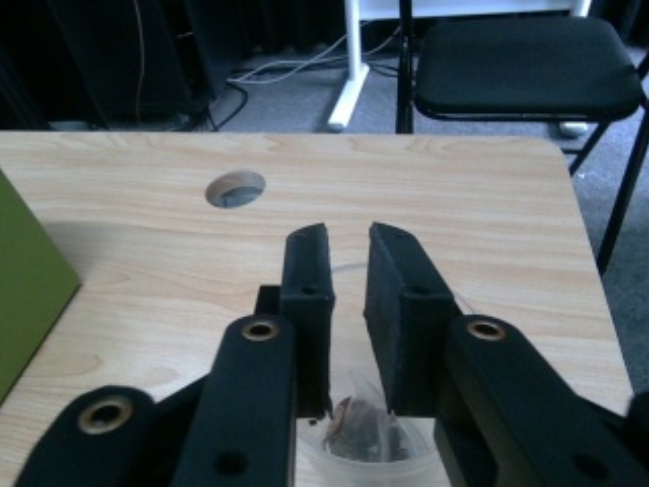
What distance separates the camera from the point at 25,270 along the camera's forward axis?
248 millimetres

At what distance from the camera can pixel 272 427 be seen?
51 millimetres

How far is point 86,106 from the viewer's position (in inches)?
58.19

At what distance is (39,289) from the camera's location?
258 millimetres

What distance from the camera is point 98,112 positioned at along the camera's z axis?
149.0cm

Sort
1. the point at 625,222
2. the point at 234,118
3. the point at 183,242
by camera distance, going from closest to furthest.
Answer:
the point at 183,242 < the point at 625,222 < the point at 234,118

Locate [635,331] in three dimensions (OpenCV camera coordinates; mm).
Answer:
(609, 173, 889)

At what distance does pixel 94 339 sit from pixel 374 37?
6.344ft

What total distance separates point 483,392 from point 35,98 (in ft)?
5.843

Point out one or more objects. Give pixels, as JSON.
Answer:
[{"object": "cup", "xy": [366, 435]}]

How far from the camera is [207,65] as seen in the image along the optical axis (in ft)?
5.017

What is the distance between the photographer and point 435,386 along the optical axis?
0.266 ft

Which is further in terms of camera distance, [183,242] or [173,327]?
[183,242]

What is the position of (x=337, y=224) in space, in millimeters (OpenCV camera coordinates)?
(9, -14, 314)

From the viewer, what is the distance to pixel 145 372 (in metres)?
0.242

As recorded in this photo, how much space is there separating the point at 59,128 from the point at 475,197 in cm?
163.7

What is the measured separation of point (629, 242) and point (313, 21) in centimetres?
150.7

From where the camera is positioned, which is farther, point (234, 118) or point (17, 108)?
point (234, 118)
